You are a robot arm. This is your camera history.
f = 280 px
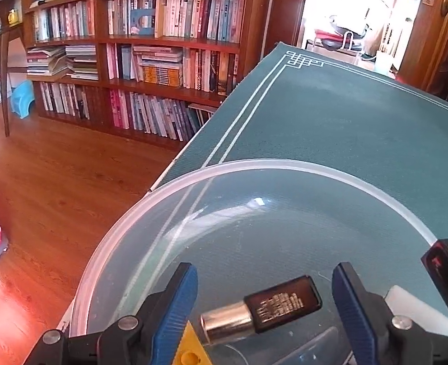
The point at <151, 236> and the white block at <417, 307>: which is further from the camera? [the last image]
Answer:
The point at <151, 236>
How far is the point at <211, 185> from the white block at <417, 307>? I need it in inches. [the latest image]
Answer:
5.8 inches
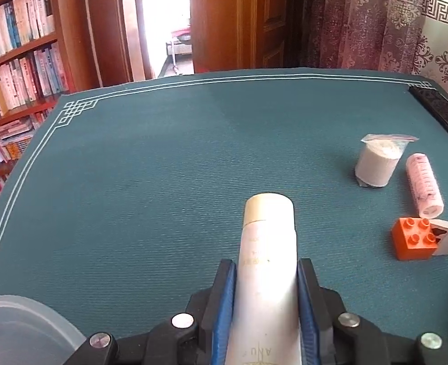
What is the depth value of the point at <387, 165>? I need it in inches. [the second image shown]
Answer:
8.7 inches
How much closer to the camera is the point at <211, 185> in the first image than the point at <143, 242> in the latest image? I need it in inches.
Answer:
1.5 inches
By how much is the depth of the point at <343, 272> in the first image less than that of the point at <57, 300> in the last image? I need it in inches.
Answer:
3.3 inches
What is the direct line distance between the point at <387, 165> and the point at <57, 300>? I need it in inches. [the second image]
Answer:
12.2 inches
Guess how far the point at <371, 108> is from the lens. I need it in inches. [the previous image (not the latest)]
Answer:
13.5 inches
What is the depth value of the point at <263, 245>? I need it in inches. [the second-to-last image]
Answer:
7.0 inches
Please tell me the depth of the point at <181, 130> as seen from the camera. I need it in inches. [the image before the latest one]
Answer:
55.2 inches
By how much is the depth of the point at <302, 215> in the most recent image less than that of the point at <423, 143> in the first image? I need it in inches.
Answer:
2.5 inches
